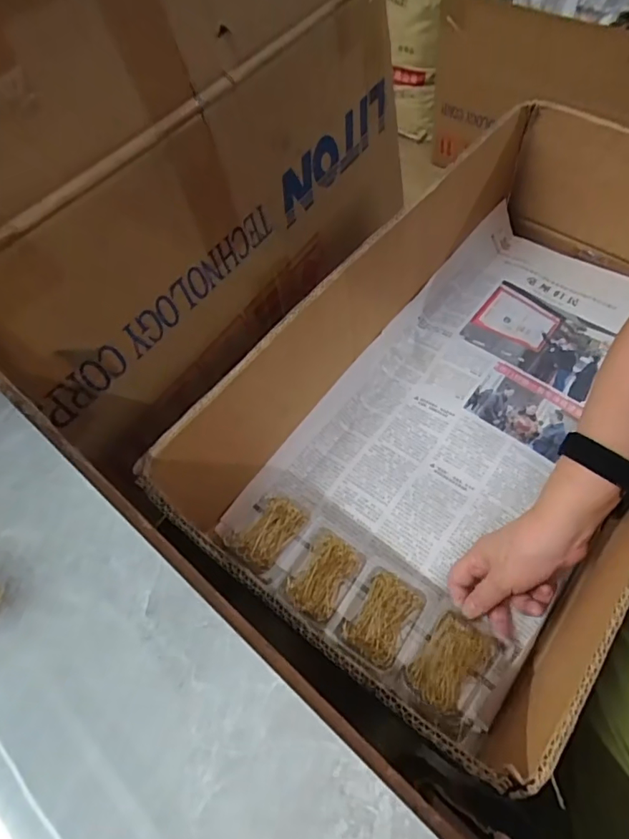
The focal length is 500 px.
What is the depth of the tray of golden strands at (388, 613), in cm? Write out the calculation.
Opposite edges: (407, 582), (359, 655)
Physical size ≈ 7.9 cm
Apparent size = √((407 - 359)² + (655 - 582)²) = 87 px
Depth = focal length × physical size / apparent size = 500 × 7.9 / 87 = 45.4 cm
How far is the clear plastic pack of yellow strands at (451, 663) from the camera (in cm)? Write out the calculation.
Opposite edges: (477, 626), (423, 702)
Physical size ≈ 8.4 cm
Apparent size = √((477 - 423)² + (702 - 626)²) = 93 px
Depth = focal length × physical size / apparent size = 500 × 8.4 / 93 = 45.2 cm
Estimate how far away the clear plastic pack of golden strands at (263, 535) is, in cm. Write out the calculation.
Opposite edges: (292, 500), (242, 562)
Physical size ≈ 8.0 cm
Apparent size = √((292 - 242)² + (562 - 500)²) = 80 px
Depth = focal length × physical size / apparent size = 500 × 8.0 / 80 = 50.0 cm
